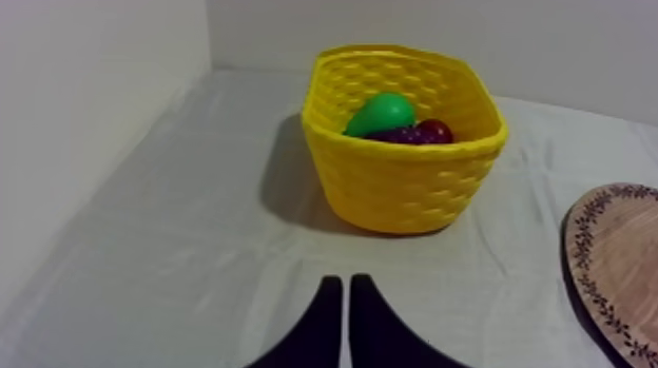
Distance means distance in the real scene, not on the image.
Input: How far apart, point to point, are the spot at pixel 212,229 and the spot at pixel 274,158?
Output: The actual distance between the spot at pixel 212,229 and the spot at pixel 274,158 is close to 0.130 m.
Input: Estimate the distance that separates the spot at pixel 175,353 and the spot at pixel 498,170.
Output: The Euclidean distance from the spot at pixel 175,353 to the spot at pixel 498,170 measures 0.409 m.
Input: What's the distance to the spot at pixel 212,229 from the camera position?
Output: The spot at pixel 212,229 appears at a camera distance of 0.406 m.
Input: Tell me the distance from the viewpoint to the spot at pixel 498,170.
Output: The range from the camera to the spot at pixel 498,170 is 0.474 m.
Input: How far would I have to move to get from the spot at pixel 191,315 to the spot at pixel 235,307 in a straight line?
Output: The actual distance between the spot at pixel 191,315 and the spot at pixel 235,307 is close to 0.040 m.
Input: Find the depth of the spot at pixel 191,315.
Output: From the lens, the spot at pixel 191,315 is about 0.322 m away.
